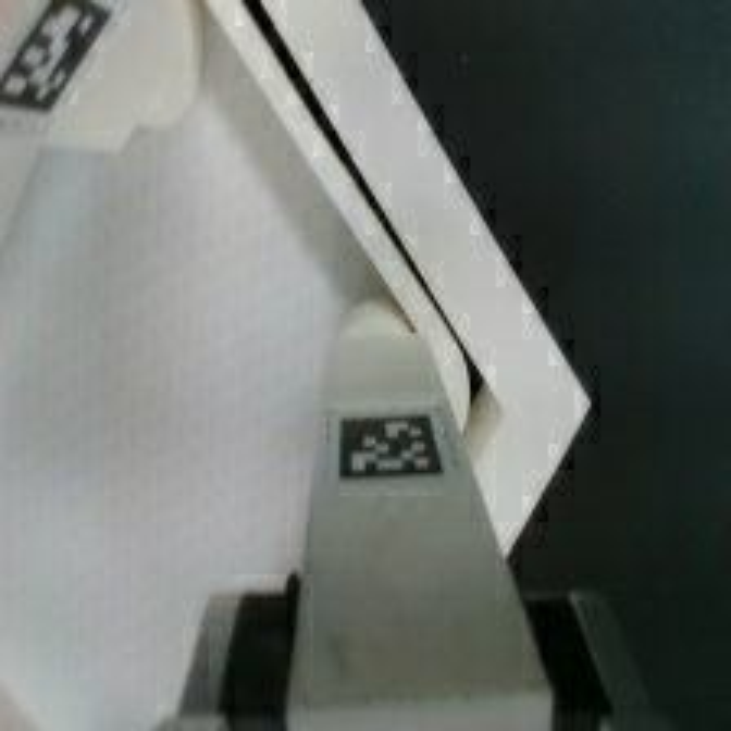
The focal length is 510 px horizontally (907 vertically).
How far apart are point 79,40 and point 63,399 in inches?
4.22

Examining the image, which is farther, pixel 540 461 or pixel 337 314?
pixel 337 314

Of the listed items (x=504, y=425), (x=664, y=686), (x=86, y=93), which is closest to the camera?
(x=86, y=93)

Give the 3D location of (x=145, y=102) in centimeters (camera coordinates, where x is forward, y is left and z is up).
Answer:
(16.4, 7.2, 4.6)

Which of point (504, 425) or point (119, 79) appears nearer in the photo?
point (119, 79)

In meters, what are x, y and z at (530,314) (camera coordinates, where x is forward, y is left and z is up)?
(0.165, -0.051, 0.008)

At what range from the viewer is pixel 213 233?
188 mm

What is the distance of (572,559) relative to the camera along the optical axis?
206 millimetres

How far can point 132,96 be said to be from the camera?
15.5 cm

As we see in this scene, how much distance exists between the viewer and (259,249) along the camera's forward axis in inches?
7.41

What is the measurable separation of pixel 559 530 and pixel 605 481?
0.020 meters

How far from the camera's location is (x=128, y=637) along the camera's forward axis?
0.205 metres

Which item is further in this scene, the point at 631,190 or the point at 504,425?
the point at 631,190

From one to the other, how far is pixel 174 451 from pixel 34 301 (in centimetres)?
5.9

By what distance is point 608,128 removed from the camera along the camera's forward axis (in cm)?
18.8

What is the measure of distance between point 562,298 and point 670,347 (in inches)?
1.68

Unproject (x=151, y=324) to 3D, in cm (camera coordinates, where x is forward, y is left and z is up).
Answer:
(19.1, 8.1, 0.7)

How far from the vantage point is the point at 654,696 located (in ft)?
0.694

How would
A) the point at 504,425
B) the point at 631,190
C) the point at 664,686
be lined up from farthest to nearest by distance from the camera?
the point at 664,686 → the point at 631,190 → the point at 504,425

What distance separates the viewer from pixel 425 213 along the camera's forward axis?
0.162 metres

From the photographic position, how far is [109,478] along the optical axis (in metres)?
0.198

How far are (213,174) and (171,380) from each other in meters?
0.046

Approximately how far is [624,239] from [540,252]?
31 millimetres
